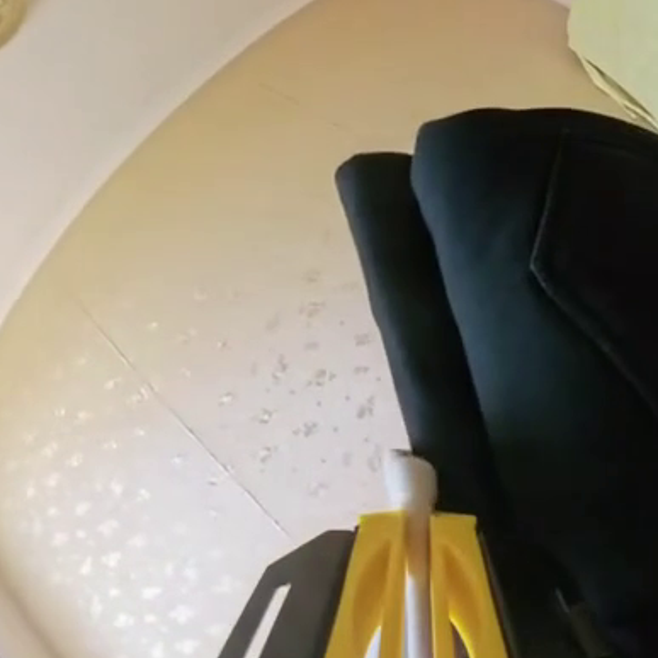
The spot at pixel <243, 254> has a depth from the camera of 1.9 metres.
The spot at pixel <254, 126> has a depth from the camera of 2.0 metres.
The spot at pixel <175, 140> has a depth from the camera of 2.1 metres.
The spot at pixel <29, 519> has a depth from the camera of 1.9 metres.
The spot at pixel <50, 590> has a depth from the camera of 1.8 metres.
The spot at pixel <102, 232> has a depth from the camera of 2.1 metres.
